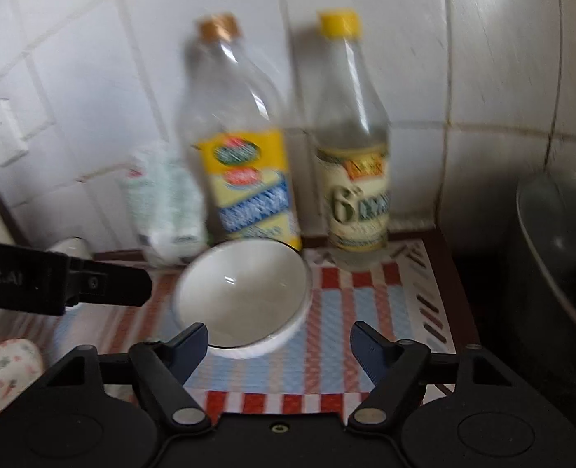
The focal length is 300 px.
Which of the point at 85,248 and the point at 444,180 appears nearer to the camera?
the point at 444,180

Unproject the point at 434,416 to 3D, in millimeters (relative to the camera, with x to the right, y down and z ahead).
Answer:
(31, 37, 51)

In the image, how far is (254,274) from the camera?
28.2 cm

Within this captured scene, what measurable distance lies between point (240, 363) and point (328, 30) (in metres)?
0.29

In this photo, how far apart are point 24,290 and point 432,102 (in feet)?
1.09

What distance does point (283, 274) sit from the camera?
26.4cm

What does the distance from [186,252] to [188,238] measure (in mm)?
18

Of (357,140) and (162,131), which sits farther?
(162,131)

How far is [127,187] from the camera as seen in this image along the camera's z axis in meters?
0.33

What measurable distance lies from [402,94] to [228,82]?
0.16m

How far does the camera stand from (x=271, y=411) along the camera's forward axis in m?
0.22

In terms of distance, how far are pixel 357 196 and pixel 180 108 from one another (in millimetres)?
197

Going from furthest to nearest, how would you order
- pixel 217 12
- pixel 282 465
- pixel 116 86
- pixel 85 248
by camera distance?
1. pixel 85 248
2. pixel 116 86
3. pixel 217 12
4. pixel 282 465

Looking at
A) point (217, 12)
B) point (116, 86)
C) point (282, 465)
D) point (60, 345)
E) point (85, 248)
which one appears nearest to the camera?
point (282, 465)

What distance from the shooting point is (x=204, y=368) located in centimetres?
25.3

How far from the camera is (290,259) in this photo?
10.38 inches

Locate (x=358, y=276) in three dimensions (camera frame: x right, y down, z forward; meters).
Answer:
(0.074, 0.044, 0.313)

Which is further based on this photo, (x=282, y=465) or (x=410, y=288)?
(x=410, y=288)

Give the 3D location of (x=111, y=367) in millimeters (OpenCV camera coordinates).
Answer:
(-54, 39, 75)

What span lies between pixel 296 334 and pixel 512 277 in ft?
0.66

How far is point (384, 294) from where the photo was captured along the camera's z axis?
289 millimetres

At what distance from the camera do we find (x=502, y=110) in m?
0.25

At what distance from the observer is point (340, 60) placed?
210mm
